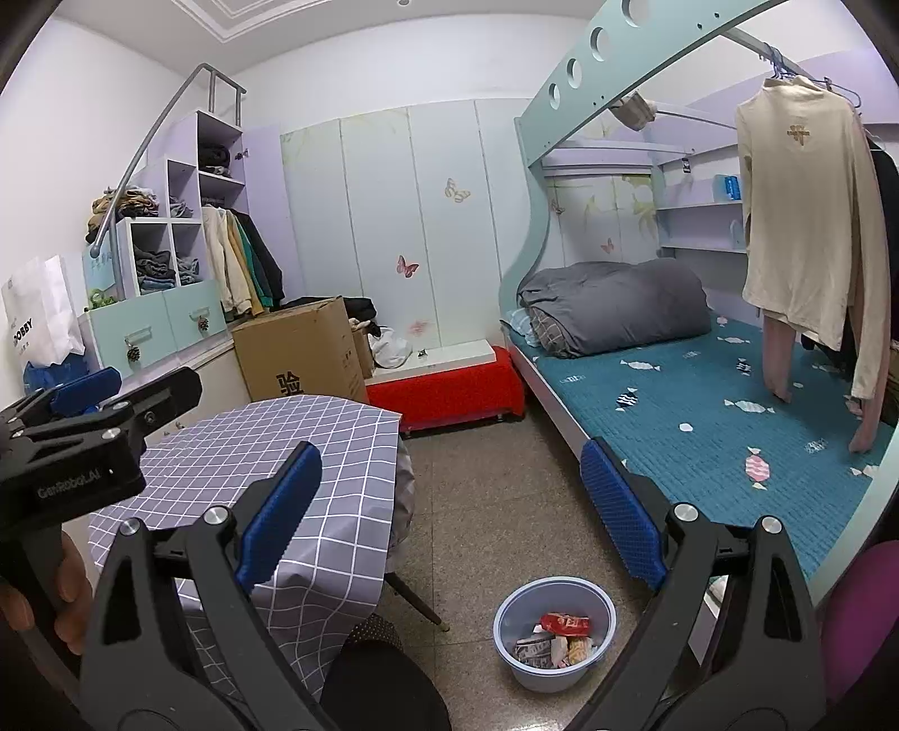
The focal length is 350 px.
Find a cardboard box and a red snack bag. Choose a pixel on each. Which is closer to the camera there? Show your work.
Cardboard box: pixel (360, 336), depth ≈ 169.9 cm
Red snack bag: pixel (563, 625), depth ≈ 55.8 cm
Depths: 55.8 < 169.9
Closer to the camera: red snack bag
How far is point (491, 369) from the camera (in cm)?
170.9
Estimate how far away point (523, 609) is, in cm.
60.1
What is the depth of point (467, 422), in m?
1.900
